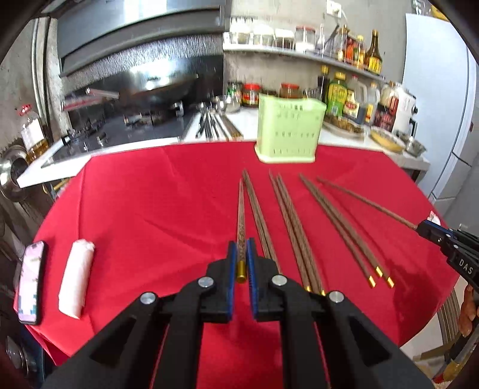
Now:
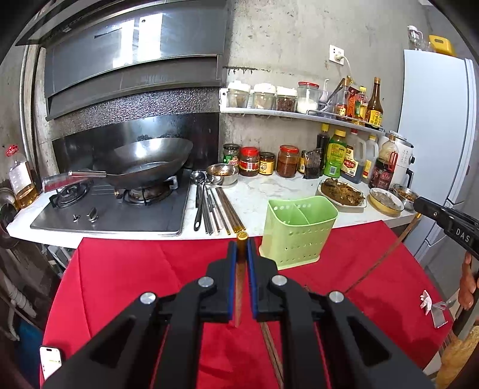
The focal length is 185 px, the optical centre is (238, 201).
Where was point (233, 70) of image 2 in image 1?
[236, 19]
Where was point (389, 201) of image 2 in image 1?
[391, 139]
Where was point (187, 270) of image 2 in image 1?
[184, 160]
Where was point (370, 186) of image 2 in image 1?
[372, 126]
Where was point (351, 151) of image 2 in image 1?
[352, 93]
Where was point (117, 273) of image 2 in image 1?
[118, 170]
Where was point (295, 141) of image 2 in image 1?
[296, 81]
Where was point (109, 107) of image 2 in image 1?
[120, 57]
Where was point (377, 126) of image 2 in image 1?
[377, 73]
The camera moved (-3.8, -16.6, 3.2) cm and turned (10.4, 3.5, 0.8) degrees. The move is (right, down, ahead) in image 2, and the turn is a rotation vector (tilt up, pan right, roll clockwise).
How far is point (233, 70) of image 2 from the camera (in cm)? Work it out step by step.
In image 1: (236, 19)
Lens distortion: too large to triangulate
Estimated depth: about 59.7 cm
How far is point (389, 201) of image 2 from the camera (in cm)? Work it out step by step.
In image 1: (391, 139)
Lens distortion: too large to triangulate
Estimated depth: about 58.7 cm
